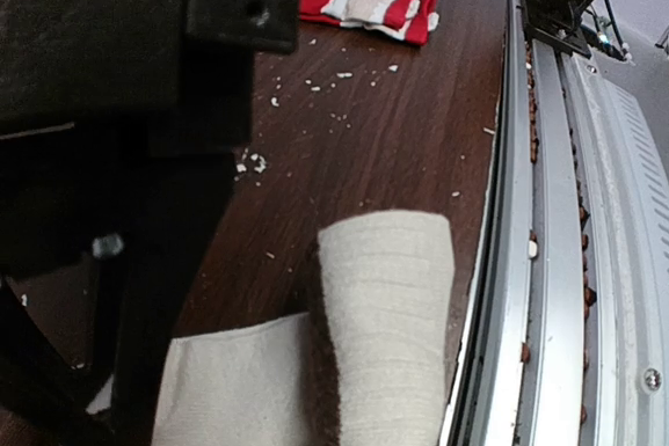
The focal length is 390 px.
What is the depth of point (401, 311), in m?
0.084
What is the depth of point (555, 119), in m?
0.224
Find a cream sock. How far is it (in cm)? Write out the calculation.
Pixel: (383, 323)
Edges: (333, 370), (445, 370)
Apparent size = 445 - 333 = 112 px
Physical size ≈ 2.6 cm
Distance = focal length × physical size / apparent size = 390 × 2.6 / 112 = 9.1 cm
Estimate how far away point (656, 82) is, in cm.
34.1
